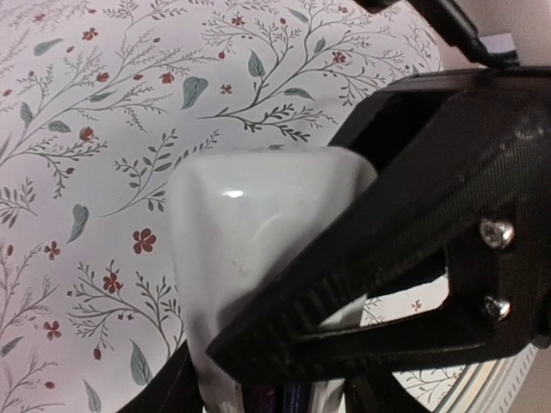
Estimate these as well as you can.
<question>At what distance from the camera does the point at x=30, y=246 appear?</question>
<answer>6.1 in or so.</answer>
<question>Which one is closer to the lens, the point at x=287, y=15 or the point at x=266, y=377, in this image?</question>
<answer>Going with the point at x=266, y=377.</answer>
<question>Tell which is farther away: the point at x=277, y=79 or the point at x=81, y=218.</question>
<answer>Farther: the point at x=277, y=79</answer>
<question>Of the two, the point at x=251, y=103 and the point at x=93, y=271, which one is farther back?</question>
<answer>The point at x=251, y=103 lies farther out.</answer>
